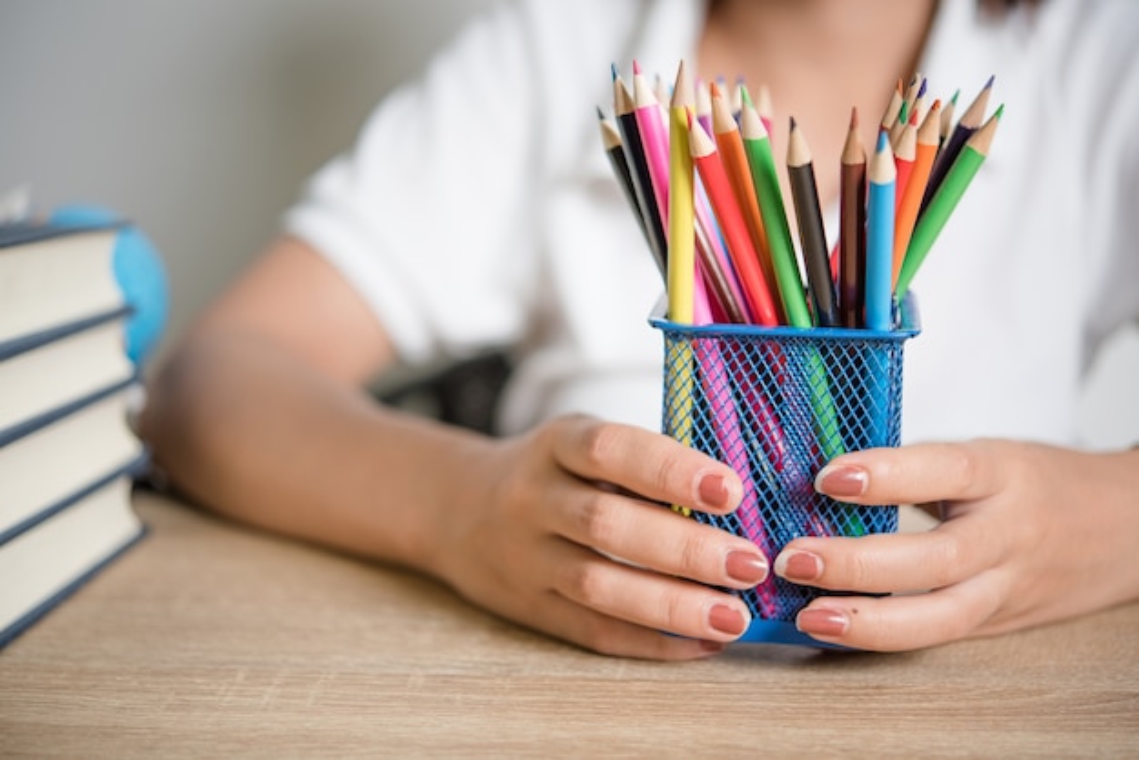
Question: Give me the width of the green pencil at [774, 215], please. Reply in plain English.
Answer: The true width of the green pencil at [774, 215] is 7 mm.

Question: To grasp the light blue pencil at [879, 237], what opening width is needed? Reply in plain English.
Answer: In reality, the light blue pencil at [879, 237] is 8 mm wide.

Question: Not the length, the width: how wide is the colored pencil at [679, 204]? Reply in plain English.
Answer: The physical width of the colored pencil at [679, 204] comes out to 8 mm.

